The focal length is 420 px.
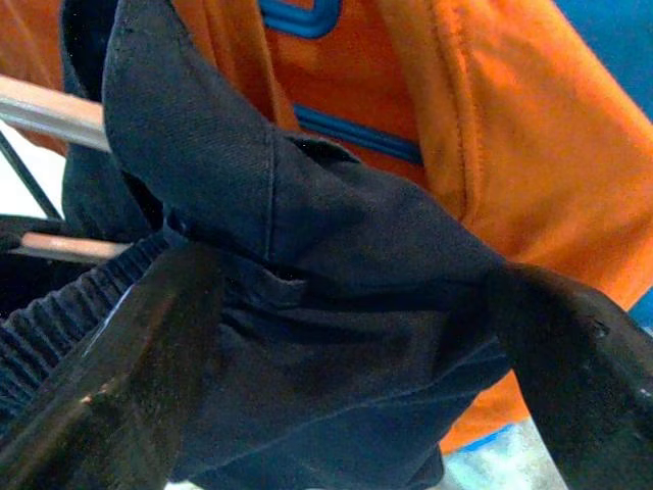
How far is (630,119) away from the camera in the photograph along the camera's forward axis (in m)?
0.090

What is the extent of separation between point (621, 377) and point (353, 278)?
0.054m

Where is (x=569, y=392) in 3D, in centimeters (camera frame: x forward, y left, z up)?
(7.2, -4.2, -2.6)

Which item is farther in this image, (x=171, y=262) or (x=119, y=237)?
(x=119, y=237)

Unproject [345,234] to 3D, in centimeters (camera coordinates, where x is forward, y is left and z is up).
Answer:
(9.4, -0.3, 0.3)

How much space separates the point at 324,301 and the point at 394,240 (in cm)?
2.3

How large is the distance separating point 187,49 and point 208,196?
32 mm

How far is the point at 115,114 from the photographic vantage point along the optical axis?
84mm

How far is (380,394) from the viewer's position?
0.345ft

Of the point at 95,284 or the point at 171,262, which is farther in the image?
the point at 95,284

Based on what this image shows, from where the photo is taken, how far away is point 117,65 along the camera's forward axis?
0.271 ft

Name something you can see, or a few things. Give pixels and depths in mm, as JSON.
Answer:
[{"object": "navy cloth", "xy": [307, 305], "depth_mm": 102}]

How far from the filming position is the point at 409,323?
104mm

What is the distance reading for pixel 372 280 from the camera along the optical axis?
0.323 ft

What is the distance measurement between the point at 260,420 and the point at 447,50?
10.0 centimetres

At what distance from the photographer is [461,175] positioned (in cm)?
10.6

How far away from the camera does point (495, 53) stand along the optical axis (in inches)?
3.71

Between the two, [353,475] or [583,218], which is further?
[353,475]
